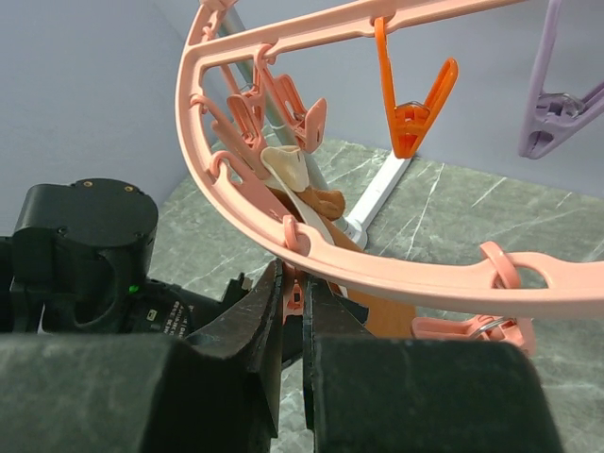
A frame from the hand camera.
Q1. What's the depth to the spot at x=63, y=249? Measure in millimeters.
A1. 194 mm

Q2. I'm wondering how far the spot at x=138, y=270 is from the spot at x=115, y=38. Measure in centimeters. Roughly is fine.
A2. 65 cm

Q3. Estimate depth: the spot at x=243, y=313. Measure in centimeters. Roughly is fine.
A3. 9 cm

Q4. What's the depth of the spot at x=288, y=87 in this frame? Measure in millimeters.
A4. 192 mm

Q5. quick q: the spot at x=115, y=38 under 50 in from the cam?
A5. yes

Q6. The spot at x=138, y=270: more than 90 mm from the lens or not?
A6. yes

